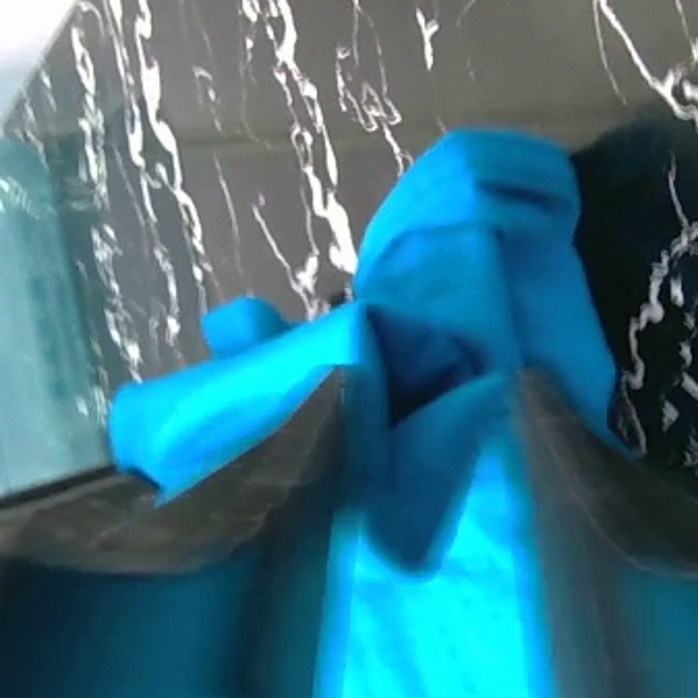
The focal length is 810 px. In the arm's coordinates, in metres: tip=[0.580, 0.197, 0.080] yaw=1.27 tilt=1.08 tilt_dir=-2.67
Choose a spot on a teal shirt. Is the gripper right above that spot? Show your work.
Teal shirt: at (454, 274)
Spot straight below the gripper: (498, 369)
Offset right in the picture ≈ -0.013 m
Offset up in the picture ≈ 0.017 m
Picture right, in the arm's axes = (cos(yaw), sin(yaw)) = (cos(1.27), sin(1.27)) = (0.296, 0.955)
Picture up, in the arm's axes = (-sin(yaw), cos(yaw)) = (-0.955, 0.296)
Move = offset right * picture right + offset up * picture up = -0.013 * (0.296, 0.955) + 0.017 * (-0.955, 0.296) = (-0.020, -0.007) m
New position = tip + move = (0.580, 0.197) + (-0.020, -0.007) = (0.560, 0.190) m
Distance to move = sqrt((-0.020)^2 + (-0.007)^2) = 0.021 m
Lined up (within 0.02 m)? 0.021 >= 0.02, so no
